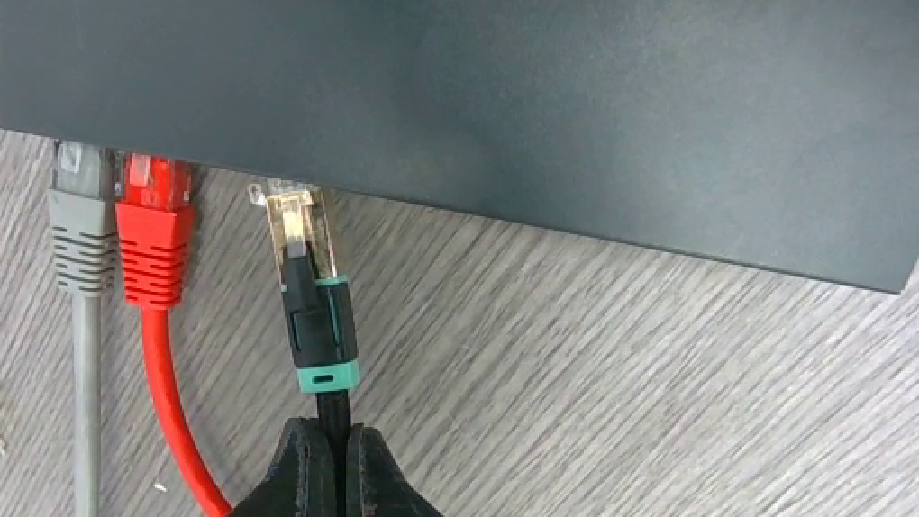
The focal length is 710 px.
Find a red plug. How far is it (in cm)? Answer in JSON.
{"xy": [155, 215], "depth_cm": 14.1}
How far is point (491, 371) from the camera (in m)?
0.151
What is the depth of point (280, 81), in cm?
11.8
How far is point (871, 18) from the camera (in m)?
0.099
